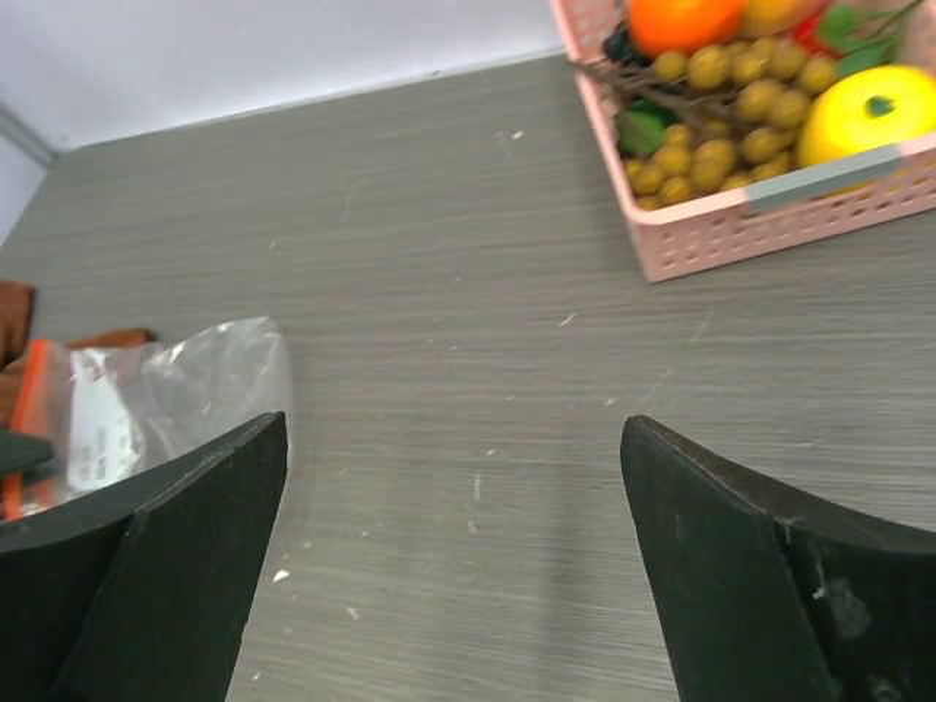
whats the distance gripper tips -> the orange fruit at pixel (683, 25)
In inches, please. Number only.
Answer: 15.5
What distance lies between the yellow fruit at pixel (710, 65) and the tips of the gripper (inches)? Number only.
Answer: 14.0
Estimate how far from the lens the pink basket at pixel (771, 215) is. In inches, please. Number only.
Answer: 13.7
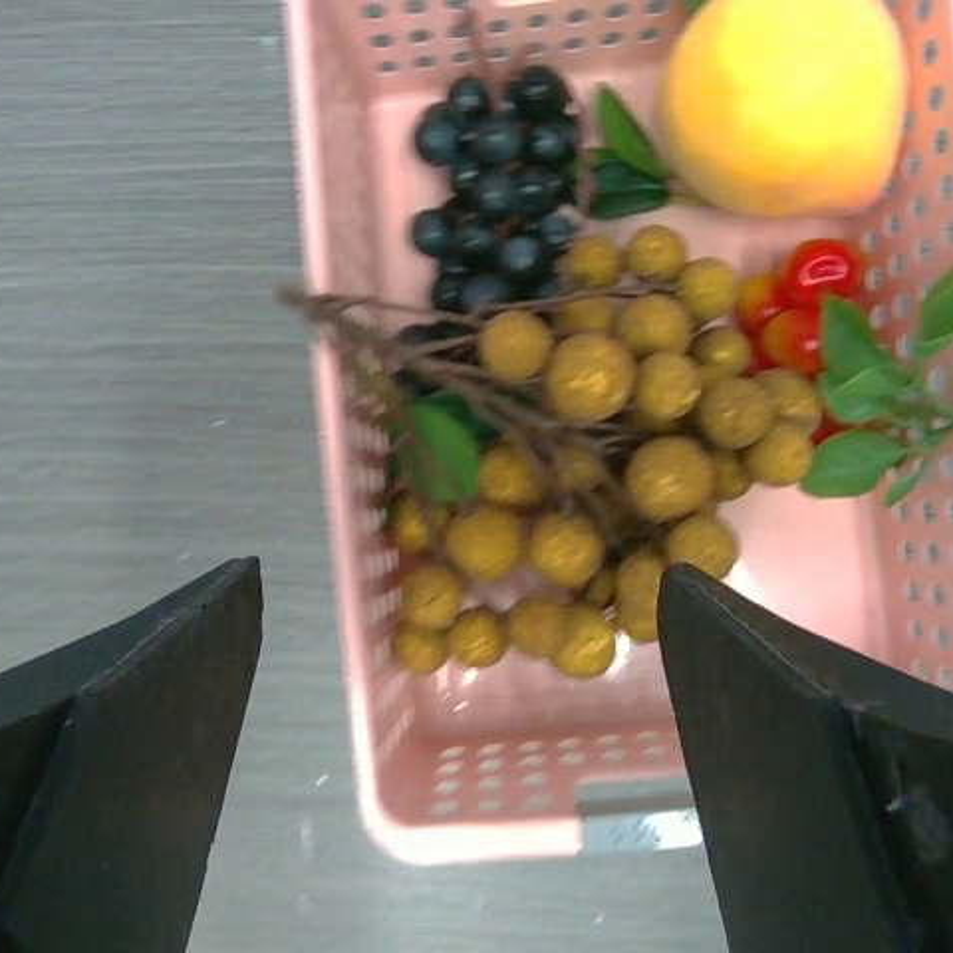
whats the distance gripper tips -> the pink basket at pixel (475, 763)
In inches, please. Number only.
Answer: 6.0
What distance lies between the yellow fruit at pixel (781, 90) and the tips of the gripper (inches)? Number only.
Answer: 7.7
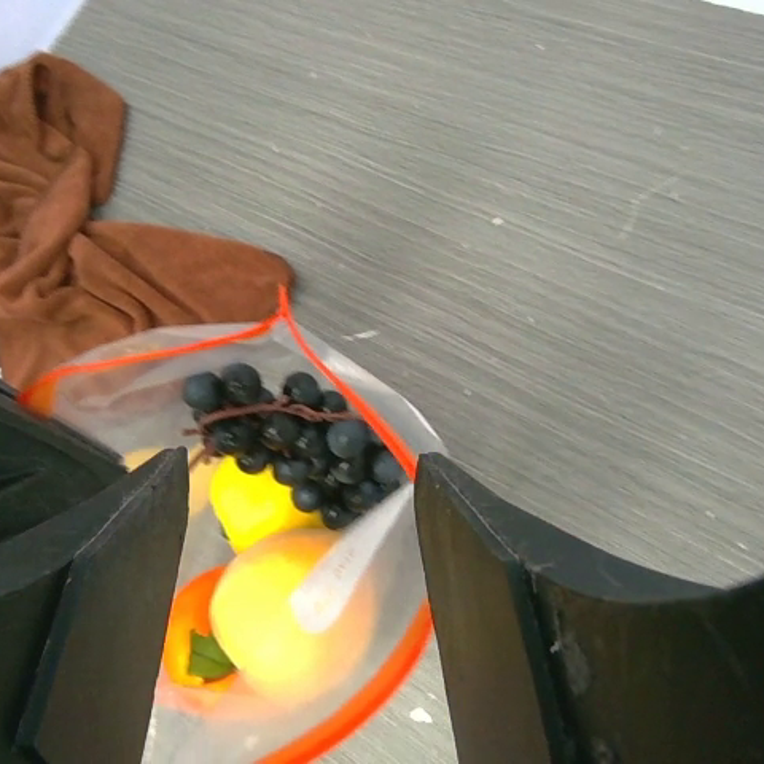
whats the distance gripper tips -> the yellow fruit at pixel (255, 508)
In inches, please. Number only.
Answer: 6.6
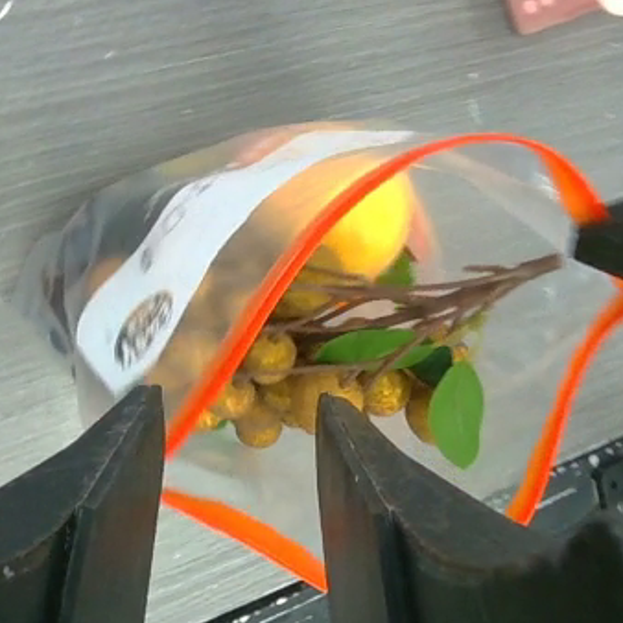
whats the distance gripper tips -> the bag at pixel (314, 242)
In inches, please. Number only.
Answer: 2.4
